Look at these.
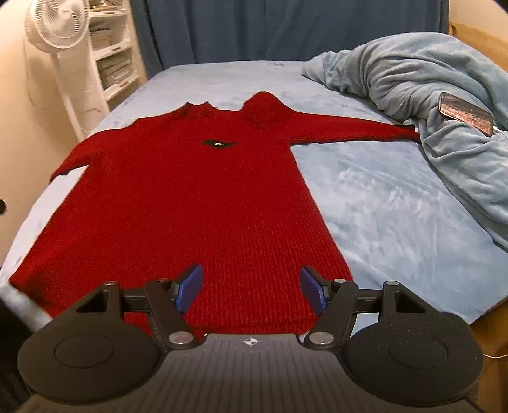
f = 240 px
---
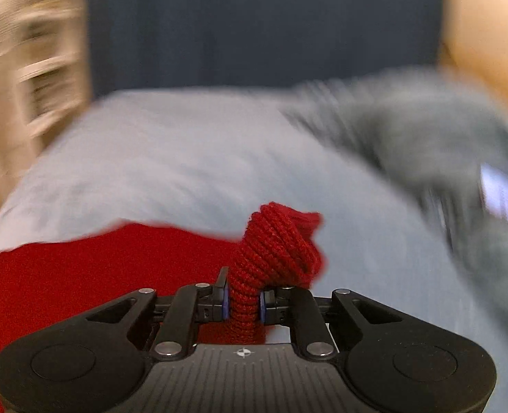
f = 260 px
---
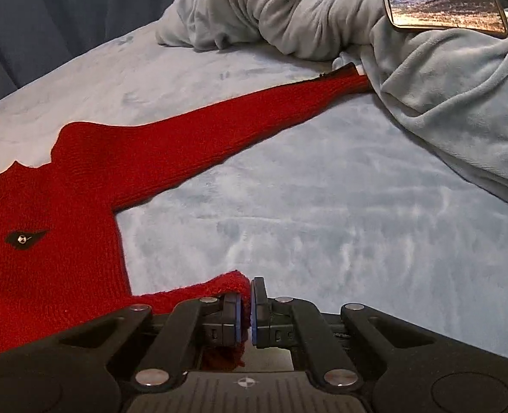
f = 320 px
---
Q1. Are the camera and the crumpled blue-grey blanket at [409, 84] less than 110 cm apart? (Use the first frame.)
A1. Yes.

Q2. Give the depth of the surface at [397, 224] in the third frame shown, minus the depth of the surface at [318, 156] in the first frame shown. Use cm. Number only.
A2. -18.9

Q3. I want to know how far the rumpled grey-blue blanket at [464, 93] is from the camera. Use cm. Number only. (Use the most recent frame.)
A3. 26.5

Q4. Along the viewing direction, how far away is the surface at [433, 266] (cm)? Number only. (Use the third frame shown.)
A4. 25.5

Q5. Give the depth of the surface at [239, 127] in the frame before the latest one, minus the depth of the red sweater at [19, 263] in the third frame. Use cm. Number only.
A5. 45.2

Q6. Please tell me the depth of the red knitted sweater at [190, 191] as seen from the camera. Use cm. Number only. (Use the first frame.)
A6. 40.0

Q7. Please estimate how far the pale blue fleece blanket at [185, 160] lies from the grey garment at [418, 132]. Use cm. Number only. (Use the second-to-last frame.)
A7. 56.6

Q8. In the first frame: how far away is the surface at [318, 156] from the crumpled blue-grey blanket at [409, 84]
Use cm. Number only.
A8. 40.6

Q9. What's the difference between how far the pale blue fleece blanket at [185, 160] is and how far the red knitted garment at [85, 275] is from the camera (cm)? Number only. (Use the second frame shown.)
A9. 31.0

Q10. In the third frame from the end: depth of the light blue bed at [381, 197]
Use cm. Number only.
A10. 38.8

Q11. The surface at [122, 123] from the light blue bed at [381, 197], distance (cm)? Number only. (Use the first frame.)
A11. 76.7

